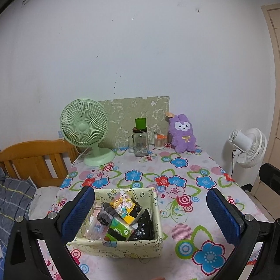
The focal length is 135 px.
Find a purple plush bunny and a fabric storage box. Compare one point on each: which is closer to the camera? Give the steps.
Purple plush bunny: pixel (182, 133), depth ~ 68.7 cm
Fabric storage box: pixel (115, 245), depth ~ 19.1 cm
Comparison: 19.1 < 68.7
Closer: fabric storage box
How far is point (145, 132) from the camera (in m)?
0.642
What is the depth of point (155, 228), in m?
0.247
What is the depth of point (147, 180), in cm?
50.6
